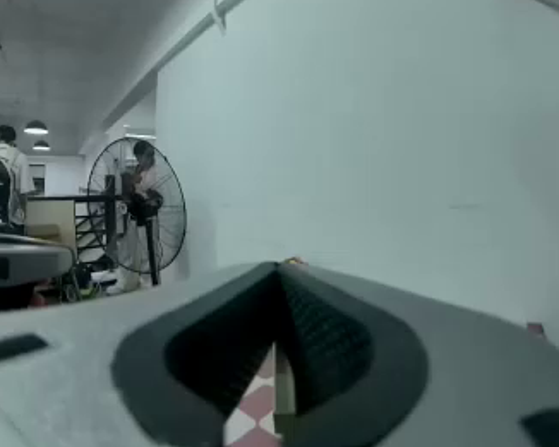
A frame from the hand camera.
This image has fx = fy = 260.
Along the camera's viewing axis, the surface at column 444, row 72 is 52.0 cm out.
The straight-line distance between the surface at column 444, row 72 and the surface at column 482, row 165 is 26.2 cm.
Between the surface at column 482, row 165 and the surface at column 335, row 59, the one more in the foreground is the surface at column 482, row 165.
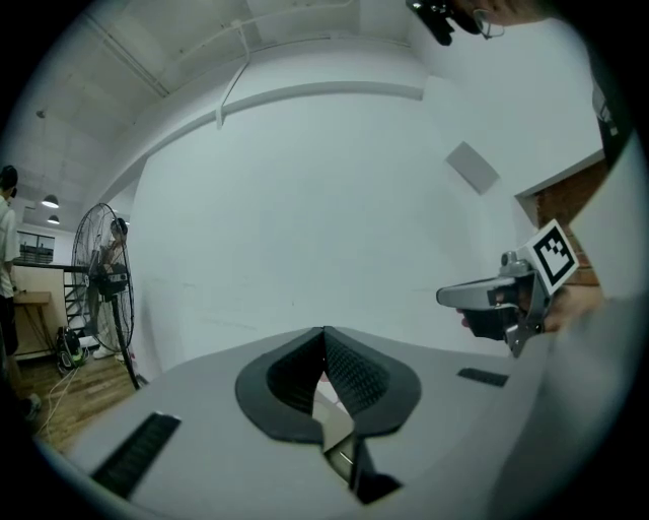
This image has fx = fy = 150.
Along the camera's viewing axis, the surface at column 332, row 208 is 55.1 cm out.
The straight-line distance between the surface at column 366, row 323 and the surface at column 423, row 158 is 72.7 cm.
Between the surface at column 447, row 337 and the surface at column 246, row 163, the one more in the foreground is the surface at column 447, row 337.
